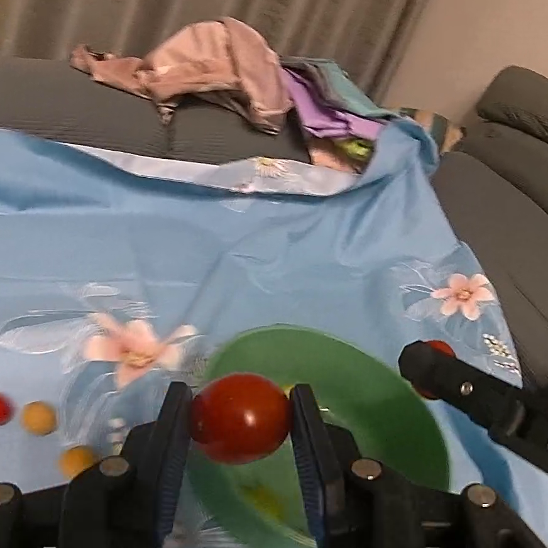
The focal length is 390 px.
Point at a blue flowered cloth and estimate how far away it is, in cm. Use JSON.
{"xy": [25, 268], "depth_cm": 38.2}
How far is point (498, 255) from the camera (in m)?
0.641
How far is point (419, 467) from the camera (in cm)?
27.0
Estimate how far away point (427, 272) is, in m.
0.662
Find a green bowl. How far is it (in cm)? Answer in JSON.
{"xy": [409, 438], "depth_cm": 28.8}
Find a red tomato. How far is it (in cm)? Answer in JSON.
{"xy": [242, 413], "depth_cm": 10.5}
